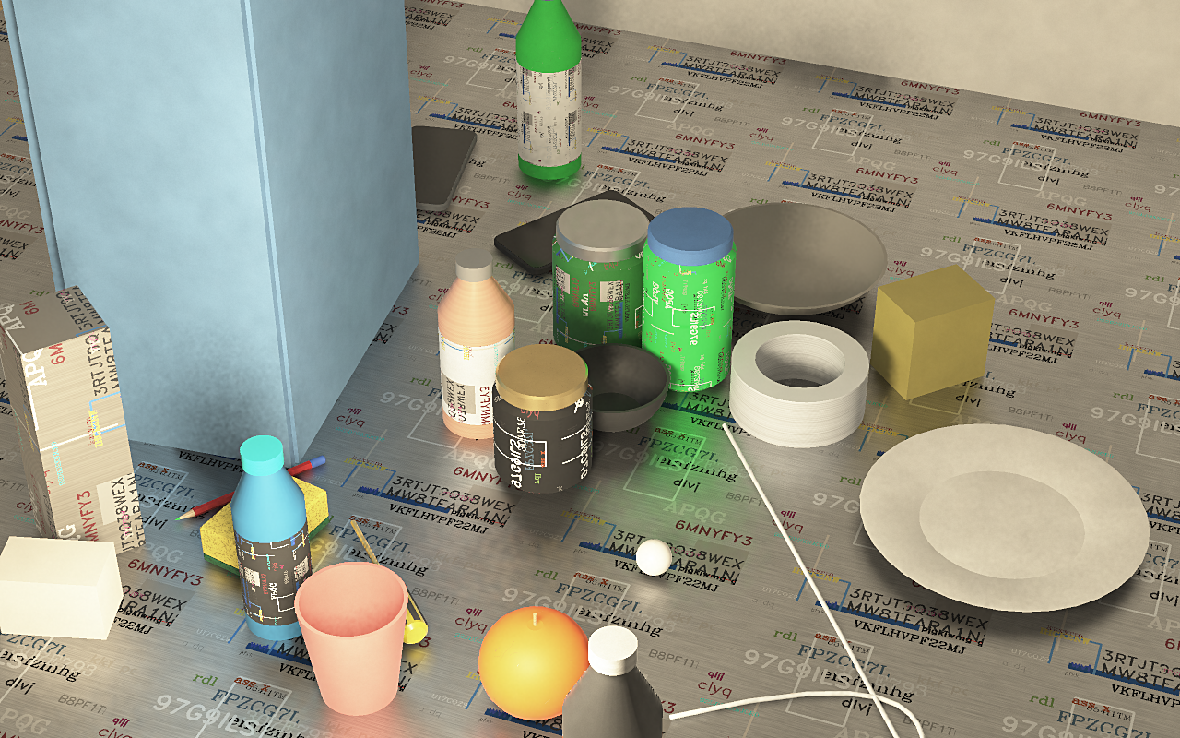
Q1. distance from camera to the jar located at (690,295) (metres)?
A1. 1.71

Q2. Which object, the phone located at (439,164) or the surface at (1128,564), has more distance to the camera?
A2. phone located at (439,164)

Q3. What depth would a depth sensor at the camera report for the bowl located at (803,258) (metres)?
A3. 1.94

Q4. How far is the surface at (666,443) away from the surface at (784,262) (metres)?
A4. 0.29

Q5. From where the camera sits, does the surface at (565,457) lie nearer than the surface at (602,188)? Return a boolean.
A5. True

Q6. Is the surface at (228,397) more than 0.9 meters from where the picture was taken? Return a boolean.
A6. True

